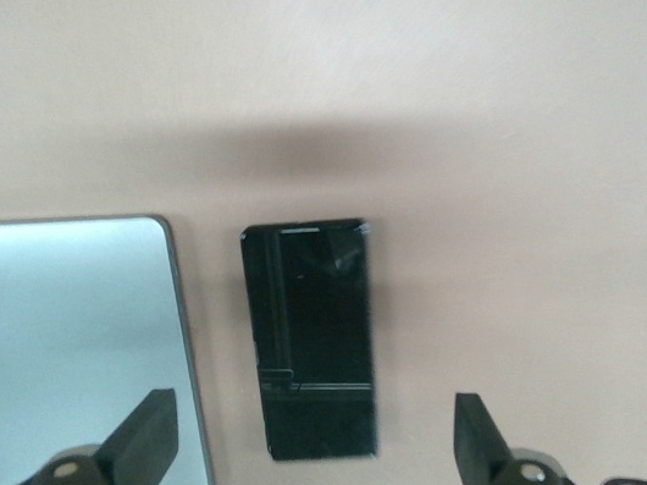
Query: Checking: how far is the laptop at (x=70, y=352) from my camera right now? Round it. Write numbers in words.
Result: twenty-nine centimetres
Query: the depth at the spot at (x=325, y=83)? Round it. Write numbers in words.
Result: twenty-five centimetres
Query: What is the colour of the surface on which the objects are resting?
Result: The surface is a pale beige colour.
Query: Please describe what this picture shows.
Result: The picture shows a black smartphone lying on a pale surface beside a flat, silvery object with a rounded corner, with two dark gripper fingers visible at the lower edge.
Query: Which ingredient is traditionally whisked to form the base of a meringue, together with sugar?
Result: Egg whites.
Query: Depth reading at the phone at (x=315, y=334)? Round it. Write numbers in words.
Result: twenty-eight centimetres
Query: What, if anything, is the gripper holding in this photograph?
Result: Nothing; the gripper is empty.
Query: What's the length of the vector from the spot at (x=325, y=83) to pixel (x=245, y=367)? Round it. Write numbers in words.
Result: eighteen centimetres
